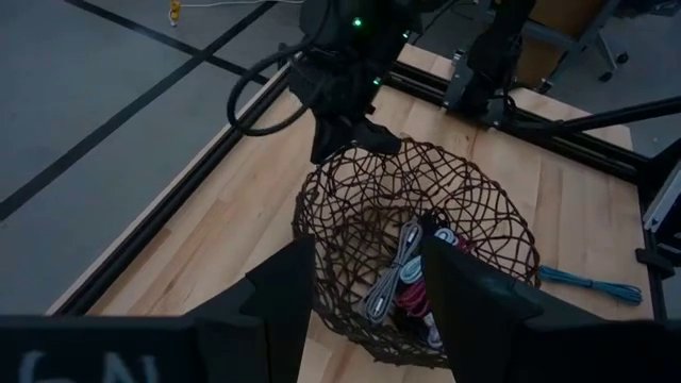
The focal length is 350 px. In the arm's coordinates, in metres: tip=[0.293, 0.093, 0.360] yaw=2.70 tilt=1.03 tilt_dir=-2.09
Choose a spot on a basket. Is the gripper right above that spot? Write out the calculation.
Basket: pixel (414, 250)
Spot straight below the gripper: below the picture
Error right in the picture ≈ 0.133 m
Error up in the picture ≈ 0.196 m
Picture right, in the arm's axes = (cos(yaw), sin(yaw)) = (cos(2.70), sin(2.70)) = (-0.904, 0.427)
Picture up, in the arm's axes = (-sin(yaw), cos(yaw)) = (-0.427, -0.904)
Move = error right × picture right + error up × picture up = 0.133 × (-0.904, 0.427) + 0.196 × (-0.427, -0.904) = (-0.204, -0.120) m
Goal = tip + move = (0.293, 0.093) + (-0.204, -0.120) = (0.089, -0.027) m
Distance to move = √((-0.204)² + (-0.120)²) = 0.237 m
Lined up (within 0.02 m)? 0.237 ≥ 0.02, so no
